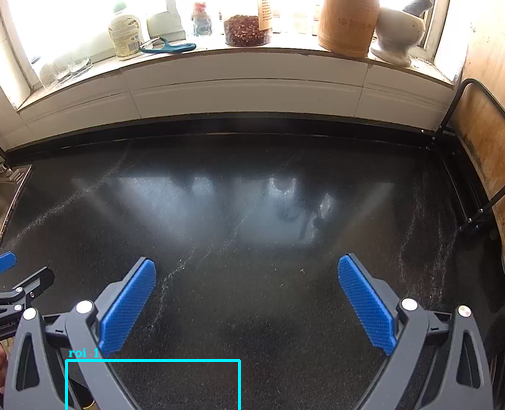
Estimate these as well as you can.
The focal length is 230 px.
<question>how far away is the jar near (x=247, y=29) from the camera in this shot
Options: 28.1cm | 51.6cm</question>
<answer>28.1cm</answer>
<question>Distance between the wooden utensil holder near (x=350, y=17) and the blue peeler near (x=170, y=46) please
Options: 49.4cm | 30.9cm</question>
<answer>30.9cm</answer>
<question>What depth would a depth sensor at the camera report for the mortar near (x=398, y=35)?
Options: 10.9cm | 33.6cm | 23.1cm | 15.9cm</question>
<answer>23.1cm</answer>
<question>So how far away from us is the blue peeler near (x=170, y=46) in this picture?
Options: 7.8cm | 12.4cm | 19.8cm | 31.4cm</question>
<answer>31.4cm</answer>
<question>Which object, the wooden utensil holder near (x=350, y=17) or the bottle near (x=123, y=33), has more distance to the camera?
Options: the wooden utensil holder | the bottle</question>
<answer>the bottle</answer>
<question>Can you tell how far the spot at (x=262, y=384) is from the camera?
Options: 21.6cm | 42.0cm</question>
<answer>21.6cm</answer>
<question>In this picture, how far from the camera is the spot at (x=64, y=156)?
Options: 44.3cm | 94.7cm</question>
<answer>44.3cm</answer>
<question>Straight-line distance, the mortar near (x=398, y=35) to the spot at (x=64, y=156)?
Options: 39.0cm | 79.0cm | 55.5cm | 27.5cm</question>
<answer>79.0cm</answer>
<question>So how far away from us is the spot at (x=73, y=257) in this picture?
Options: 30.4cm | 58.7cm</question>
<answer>30.4cm</answer>
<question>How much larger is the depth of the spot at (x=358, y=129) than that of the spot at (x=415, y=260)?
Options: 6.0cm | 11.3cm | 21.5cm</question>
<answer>11.3cm</answer>
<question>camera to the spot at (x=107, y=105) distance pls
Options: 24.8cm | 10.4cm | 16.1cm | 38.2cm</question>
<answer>38.2cm</answer>
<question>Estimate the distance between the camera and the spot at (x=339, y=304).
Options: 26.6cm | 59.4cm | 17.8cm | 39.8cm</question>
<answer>26.6cm</answer>
